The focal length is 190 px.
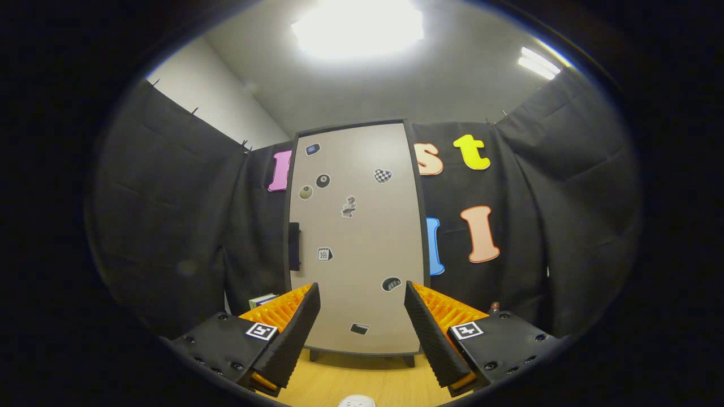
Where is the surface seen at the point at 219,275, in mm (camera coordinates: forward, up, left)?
(868, -495, 985)

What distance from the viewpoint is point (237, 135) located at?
155.8cm

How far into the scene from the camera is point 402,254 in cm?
42.6

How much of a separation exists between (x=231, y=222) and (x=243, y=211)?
5.86 inches

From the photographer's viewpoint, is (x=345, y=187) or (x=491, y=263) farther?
(x=491, y=263)

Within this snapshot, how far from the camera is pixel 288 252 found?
1.445ft

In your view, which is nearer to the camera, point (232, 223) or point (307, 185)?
point (307, 185)

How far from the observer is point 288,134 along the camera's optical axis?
2575 mm

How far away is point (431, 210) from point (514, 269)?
61.6 centimetres

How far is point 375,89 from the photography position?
1729mm

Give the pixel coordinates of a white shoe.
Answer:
(356, 402)

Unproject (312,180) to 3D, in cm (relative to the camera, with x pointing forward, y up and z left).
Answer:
(51.2, 10.2, 15.6)

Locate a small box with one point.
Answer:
(263,300)

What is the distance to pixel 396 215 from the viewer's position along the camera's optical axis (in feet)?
1.471

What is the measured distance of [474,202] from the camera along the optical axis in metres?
0.879

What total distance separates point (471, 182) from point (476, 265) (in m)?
0.525

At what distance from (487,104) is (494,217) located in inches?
79.23

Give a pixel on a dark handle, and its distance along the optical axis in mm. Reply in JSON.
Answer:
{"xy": [294, 246], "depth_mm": 447}

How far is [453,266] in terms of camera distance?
34.44 inches

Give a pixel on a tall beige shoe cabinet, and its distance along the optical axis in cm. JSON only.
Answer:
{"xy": [356, 237], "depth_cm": 45.3}

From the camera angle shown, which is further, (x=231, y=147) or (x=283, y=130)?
(x=283, y=130)
